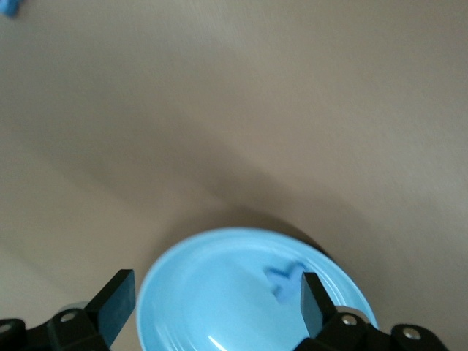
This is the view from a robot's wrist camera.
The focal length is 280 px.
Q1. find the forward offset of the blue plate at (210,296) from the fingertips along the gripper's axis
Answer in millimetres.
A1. The fingertips would draw level with the blue plate at (210,296) after a forward move of 81 mm.

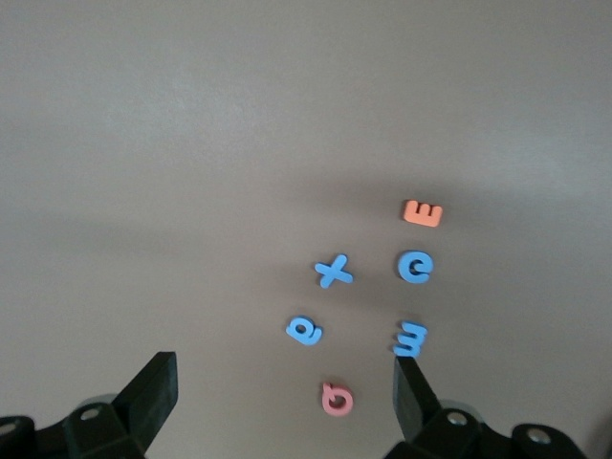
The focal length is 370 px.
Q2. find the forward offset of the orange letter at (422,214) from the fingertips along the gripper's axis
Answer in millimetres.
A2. The fingertips would draw level with the orange letter at (422,214) after a forward move of 189 mm.

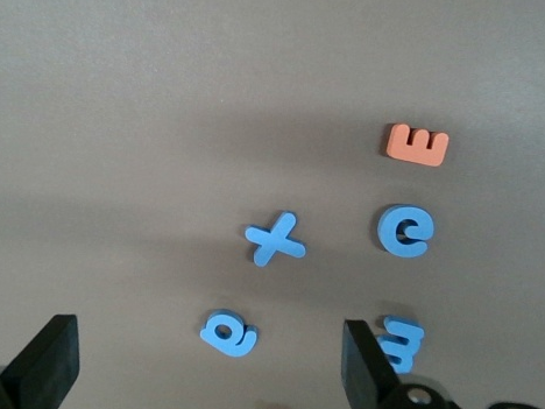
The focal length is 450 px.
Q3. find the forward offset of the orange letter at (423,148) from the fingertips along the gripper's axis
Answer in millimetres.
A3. The fingertips would draw level with the orange letter at (423,148) after a forward move of 104 mm.

